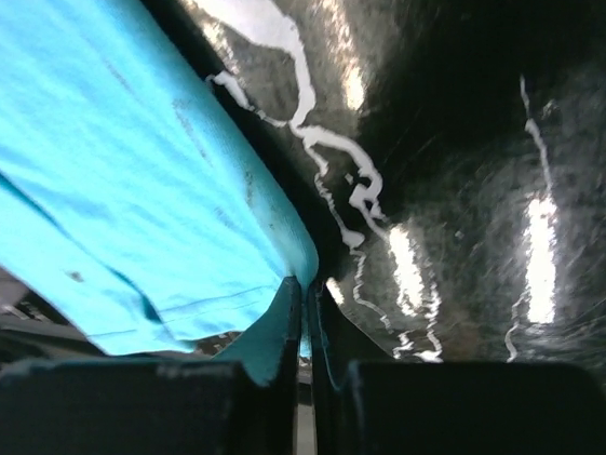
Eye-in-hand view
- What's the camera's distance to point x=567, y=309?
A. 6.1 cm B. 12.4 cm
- B.
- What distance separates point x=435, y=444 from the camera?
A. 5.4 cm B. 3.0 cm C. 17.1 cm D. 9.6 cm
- B.
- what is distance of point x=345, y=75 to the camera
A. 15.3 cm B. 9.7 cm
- B.
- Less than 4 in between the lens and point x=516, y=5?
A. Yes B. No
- A.
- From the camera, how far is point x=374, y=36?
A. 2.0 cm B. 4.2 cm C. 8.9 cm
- C.
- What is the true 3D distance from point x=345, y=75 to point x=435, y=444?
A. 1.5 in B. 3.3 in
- B.
